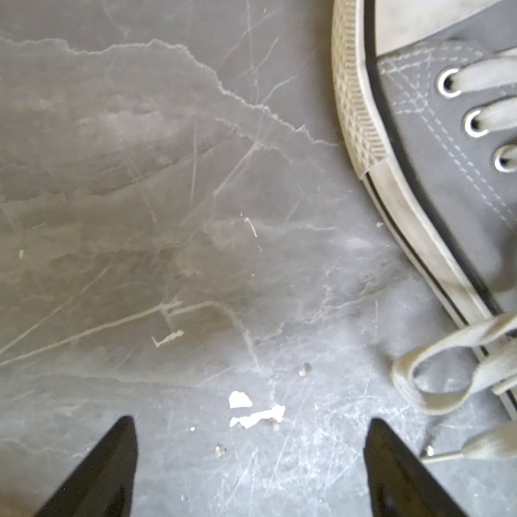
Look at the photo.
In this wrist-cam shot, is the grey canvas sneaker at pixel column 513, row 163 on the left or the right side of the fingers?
Right
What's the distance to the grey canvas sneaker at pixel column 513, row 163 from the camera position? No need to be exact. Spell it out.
Twelve centimetres
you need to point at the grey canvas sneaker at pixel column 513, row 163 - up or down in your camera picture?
Up
